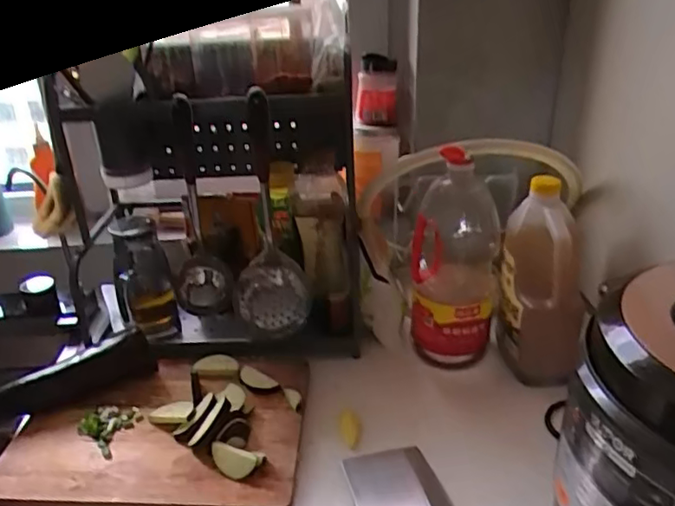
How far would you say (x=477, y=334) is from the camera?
81.9 centimetres

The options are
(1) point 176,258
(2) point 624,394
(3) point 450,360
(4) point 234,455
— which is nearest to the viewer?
(2) point 624,394

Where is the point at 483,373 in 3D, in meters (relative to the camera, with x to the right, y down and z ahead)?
(0.204, 0.168, 0.842)

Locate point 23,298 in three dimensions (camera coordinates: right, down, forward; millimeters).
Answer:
(-492, 71, 912)

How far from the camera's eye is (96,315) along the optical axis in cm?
98.0

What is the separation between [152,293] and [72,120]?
0.281 meters

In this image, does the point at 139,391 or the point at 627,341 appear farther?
the point at 139,391

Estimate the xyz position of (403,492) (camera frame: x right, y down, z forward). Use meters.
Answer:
(0.071, 0.259, 0.646)

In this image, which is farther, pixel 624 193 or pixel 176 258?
pixel 176 258

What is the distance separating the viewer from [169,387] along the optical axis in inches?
31.00

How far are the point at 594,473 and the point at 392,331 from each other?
0.402 metres

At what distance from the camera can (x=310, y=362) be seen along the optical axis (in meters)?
0.850

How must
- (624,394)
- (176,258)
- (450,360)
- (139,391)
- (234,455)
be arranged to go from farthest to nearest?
(176,258), (450,360), (139,391), (234,455), (624,394)

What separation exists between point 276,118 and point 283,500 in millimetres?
504

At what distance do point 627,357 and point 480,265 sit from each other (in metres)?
0.295

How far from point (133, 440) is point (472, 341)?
45.9cm

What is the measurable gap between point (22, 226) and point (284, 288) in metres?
0.539

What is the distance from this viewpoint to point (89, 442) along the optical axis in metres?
0.701

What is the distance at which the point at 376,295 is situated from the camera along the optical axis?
81.3 cm

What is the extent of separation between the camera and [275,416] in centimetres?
73.3

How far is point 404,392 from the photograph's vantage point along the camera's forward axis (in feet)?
2.797

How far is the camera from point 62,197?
80.0cm

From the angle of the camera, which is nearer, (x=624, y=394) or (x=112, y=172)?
(x=624, y=394)
